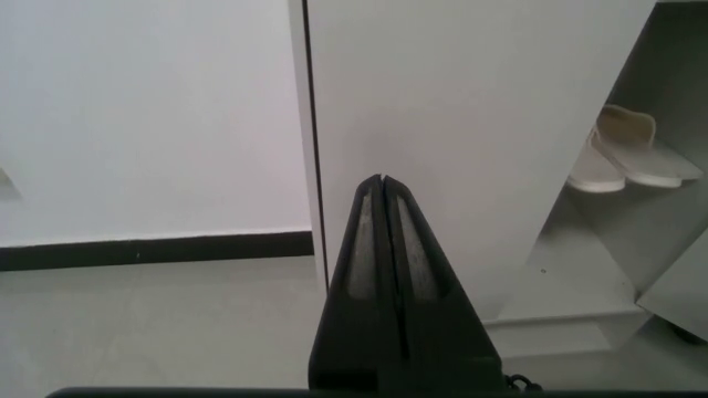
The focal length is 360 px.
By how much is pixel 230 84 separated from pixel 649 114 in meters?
0.604

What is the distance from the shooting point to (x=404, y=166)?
30.7 centimetres

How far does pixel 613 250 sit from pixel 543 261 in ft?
0.388

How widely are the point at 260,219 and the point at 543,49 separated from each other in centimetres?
56.4

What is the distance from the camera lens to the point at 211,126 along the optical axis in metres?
0.569

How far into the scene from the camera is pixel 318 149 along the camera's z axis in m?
0.285

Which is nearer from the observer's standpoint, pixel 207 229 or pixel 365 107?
pixel 365 107

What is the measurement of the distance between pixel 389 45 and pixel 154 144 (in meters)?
0.487

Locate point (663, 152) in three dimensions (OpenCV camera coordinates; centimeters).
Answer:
(40.4, -6.6, 46.7)

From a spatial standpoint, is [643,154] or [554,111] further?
[643,154]

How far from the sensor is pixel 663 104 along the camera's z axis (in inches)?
19.46

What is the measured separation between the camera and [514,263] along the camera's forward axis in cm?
42.2

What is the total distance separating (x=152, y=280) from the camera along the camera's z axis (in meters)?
0.724

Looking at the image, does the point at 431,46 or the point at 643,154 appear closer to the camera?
the point at 431,46

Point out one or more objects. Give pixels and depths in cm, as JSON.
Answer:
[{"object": "white slippers", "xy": [625, 149], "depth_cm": 45.5}]

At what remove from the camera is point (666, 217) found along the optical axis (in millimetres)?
493

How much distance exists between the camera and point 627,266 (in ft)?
1.852

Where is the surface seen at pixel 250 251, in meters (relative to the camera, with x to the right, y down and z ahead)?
(-0.206, 0.098, 0.740)
